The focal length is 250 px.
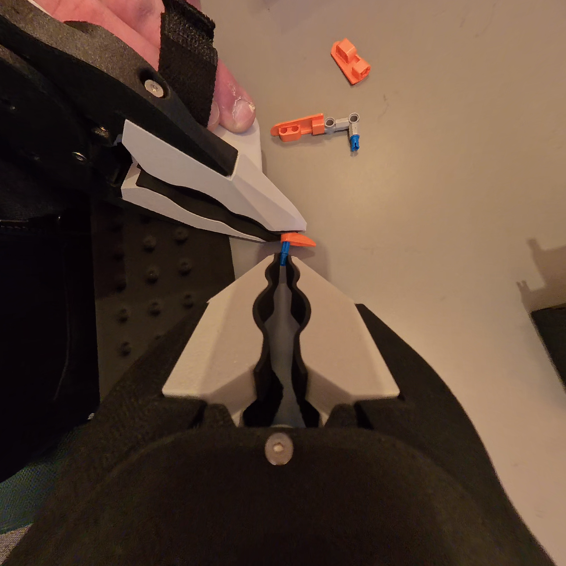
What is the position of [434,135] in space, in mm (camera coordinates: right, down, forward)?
(99, -97, 160)

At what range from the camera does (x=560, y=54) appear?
151 mm

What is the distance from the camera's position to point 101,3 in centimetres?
8.3

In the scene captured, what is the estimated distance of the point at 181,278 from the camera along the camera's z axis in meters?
0.158

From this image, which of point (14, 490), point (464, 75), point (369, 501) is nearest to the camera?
point (369, 501)

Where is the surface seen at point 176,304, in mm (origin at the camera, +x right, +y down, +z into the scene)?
(-68, 13, 157)

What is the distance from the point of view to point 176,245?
16.3cm

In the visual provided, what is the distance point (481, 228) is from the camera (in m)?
0.147

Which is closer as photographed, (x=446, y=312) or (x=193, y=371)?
(x=193, y=371)

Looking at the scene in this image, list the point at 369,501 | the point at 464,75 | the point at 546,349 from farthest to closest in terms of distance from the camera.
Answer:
1. the point at 464,75
2. the point at 546,349
3. the point at 369,501

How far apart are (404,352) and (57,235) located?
0.802 feet

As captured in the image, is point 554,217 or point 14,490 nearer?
point 554,217

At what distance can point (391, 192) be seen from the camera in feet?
0.526

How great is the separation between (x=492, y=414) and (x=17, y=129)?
25.4 centimetres

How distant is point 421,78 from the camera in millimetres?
166

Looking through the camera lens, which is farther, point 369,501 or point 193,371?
point 193,371

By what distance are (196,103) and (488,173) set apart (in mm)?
170

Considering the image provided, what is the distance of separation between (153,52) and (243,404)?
0.435 ft

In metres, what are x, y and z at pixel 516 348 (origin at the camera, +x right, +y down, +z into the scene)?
(0.128, 0.036, 0.136)

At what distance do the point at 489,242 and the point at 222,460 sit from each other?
0.176 meters

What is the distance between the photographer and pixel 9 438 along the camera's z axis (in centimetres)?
18.4

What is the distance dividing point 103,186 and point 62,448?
1.041 ft

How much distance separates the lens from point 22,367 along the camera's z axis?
173 millimetres
